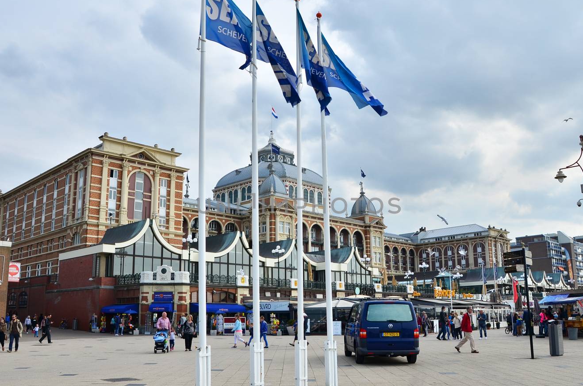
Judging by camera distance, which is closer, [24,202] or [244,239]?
[244,239]

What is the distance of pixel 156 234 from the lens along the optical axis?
48.8 metres

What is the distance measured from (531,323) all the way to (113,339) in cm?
2666

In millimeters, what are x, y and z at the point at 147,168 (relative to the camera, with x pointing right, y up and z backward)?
(-16023, 2750, -61483)

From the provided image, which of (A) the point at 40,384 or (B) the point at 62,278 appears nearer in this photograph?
(A) the point at 40,384

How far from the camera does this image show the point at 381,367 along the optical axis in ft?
54.7

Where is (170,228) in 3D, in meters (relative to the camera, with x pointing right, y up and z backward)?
(-13.78, -4.05, -63.02)

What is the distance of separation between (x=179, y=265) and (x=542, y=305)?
2991 centimetres

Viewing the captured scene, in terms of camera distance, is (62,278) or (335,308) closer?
(335,308)

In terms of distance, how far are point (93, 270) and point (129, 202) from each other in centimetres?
1395

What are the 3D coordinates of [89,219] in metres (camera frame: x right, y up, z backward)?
(-20.48, -2.74, -55.99)

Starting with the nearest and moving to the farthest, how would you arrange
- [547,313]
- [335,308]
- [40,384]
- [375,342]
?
[40,384], [375,342], [547,313], [335,308]

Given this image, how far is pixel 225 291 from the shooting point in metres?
49.9

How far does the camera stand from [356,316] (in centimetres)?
1878

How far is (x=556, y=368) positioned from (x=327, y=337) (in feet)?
25.4

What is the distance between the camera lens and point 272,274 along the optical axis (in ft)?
189

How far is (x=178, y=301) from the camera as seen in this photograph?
4328 centimetres

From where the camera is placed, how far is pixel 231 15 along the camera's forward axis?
11.6m

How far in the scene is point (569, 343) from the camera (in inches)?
1033

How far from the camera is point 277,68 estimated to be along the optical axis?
12473 millimetres

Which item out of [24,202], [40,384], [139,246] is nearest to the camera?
[40,384]

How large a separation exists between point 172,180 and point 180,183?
53.9 inches

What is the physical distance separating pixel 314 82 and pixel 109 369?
10.6 m
